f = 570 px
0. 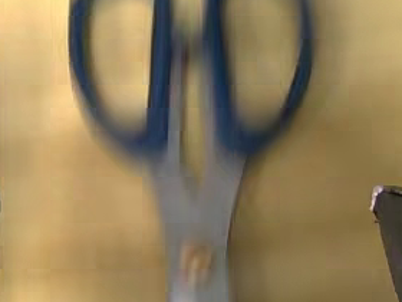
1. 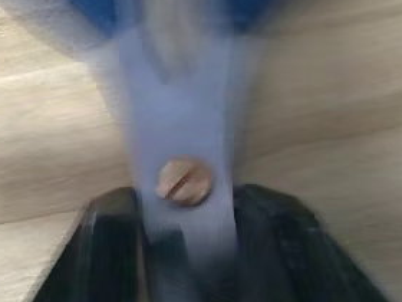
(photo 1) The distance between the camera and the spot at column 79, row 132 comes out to 12.0 cm.
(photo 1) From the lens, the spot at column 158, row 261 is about 10.1 cm away.
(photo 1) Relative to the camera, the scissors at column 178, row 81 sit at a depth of 10.7 cm.
